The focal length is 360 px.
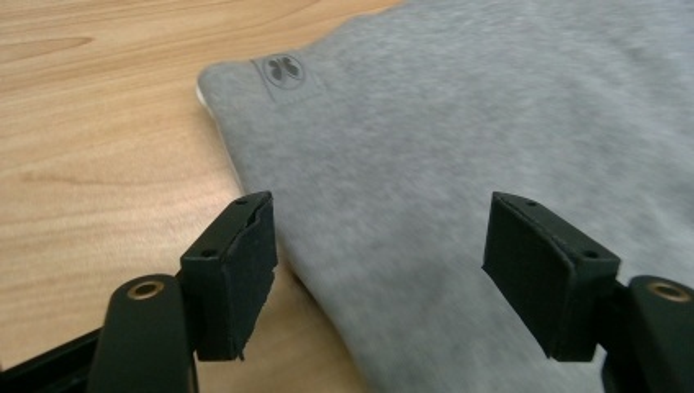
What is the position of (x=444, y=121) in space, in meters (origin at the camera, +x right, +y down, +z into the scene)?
(0.039, -0.030, 0.142)

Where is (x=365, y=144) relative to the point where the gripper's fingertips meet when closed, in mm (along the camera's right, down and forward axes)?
(-3, -25, 7)

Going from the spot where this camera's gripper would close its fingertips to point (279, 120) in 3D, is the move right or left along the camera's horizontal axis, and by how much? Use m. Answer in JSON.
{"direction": "left", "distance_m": 0.035}

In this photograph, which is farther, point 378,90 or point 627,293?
point 378,90

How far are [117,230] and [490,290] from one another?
0.394 ft

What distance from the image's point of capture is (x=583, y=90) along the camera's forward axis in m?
0.151

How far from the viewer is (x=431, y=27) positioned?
16.0 centimetres

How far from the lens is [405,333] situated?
9.0 centimetres

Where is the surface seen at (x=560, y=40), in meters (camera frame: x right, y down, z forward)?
(0.097, -0.072, 0.161)

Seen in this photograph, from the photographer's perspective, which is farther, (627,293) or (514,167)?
(514,167)

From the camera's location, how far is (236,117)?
131 mm

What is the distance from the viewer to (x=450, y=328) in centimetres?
9.1

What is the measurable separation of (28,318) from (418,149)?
0.449 ft

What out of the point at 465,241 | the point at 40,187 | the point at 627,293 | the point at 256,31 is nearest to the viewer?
the point at 627,293

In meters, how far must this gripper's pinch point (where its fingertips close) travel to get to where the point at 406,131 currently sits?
0.043

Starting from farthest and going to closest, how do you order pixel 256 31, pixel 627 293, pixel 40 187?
pixel 256 31, pixel 40 187, pixel 627 293

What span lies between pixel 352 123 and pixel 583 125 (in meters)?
0.096

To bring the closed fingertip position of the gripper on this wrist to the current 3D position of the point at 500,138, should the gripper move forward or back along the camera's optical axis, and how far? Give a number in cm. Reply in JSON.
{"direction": "forward", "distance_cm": 2.7}

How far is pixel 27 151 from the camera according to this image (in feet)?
0.419

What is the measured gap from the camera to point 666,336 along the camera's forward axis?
53mm

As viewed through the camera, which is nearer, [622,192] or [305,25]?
[622,192]

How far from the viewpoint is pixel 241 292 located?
7.2 cm

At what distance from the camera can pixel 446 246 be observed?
100 millimetres

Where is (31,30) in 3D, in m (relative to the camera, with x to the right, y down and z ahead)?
(-0.131, -0.069, 0.147)

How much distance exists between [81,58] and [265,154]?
95 mm

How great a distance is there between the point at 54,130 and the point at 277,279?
10.4cm

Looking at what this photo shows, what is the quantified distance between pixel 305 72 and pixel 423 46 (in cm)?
5.4
